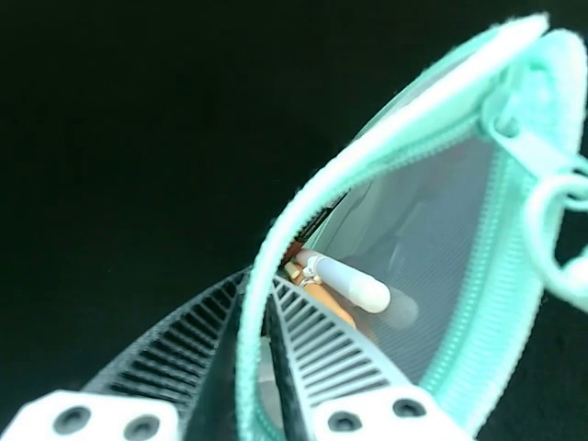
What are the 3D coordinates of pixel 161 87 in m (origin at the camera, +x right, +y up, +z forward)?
(-0.067, 0.070, 0.228)

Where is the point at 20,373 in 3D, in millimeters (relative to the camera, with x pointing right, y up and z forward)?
(-149, -89, 237)

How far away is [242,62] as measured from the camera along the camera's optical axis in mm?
227

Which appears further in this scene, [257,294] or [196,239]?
[196,239]

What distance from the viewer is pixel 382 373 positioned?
8.6cm

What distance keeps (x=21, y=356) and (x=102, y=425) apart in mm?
210

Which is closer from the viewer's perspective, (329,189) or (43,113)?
(329,189)

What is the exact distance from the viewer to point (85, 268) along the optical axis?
0.232 meters

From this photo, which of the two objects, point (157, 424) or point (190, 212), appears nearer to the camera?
point (157, 424)

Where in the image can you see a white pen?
(354,283)

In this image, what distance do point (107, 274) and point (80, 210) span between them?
0.038 meters

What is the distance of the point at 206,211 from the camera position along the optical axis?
0.231m

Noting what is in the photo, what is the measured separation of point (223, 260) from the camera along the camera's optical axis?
0.234m

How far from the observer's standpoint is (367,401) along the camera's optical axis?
75 mm

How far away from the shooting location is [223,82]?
0.227m

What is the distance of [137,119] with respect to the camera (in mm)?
228

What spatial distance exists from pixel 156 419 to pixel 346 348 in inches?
1.65

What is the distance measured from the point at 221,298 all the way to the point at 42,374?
18.3 cm
